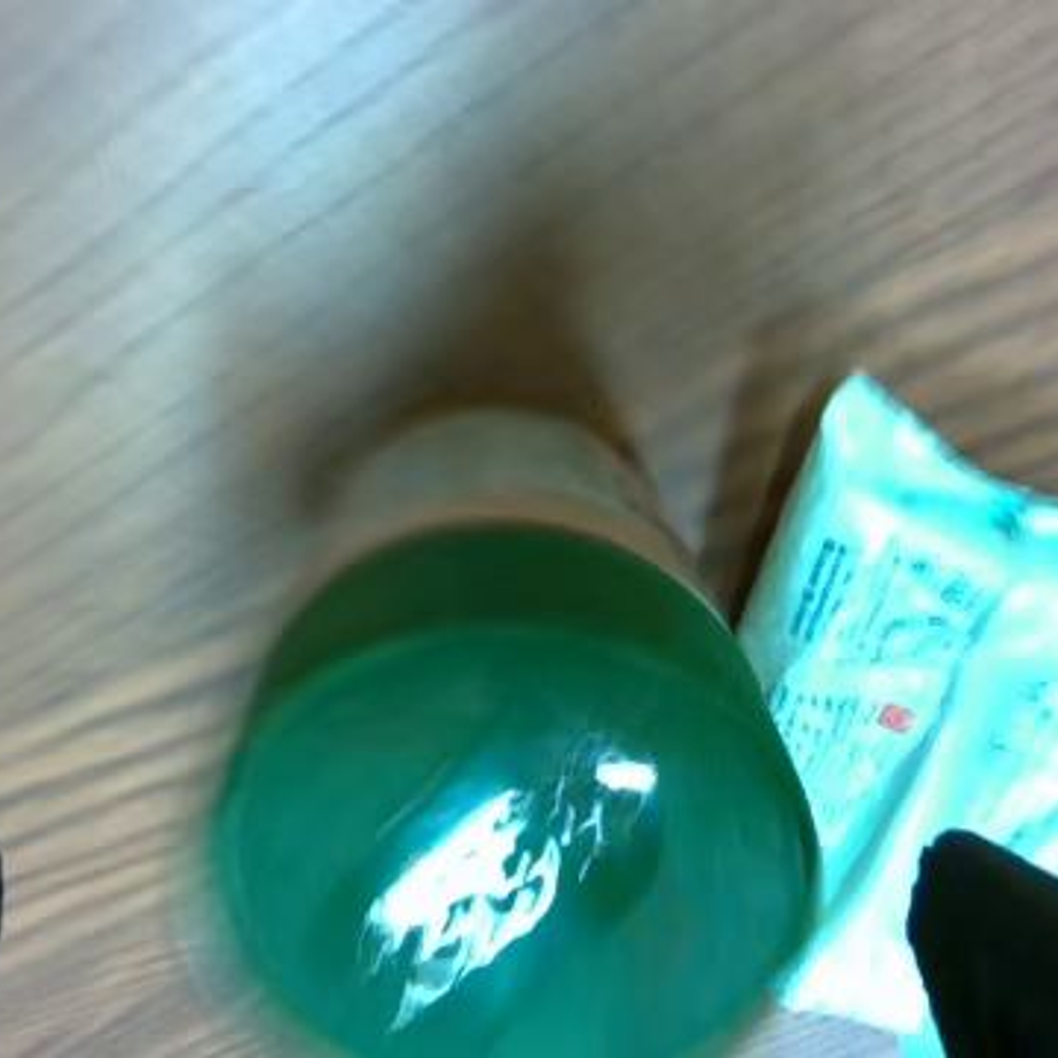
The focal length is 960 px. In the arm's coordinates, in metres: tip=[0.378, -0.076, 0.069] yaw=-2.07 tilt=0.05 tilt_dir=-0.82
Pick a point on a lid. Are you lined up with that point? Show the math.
Lid: pixel (518, 841)
Going straight down, the gripper lands at: (459, 875)
Error right in the picture ≈ 0.005 m
Error up in the picture ≈ 0.010 m
Picture right, in the arm's axes = (cos(yaw), sin(yaw)) = (cos(-2.07), sin(-2.07)) = (-0.479, -0.878)
Picture up, in the arm's axes = (-sin(yaw), cos(yaw)) = (0.878, -0.479)
Move = error right × picture right + error up × picture up = 0.005 × (-0.479, -0.878) + 0.010 × (0.878, -0.479) = (0.006, -0.009) m
New position = tip + move = (0.378, -0.076) + (0.006, -0.009) = (0.384, -0.085) m
Length of the move = √(0.006² + (-0.009)²) = 0.011 m
Lined up (within 0.02 m)? 0.011 < 0.02, so yes
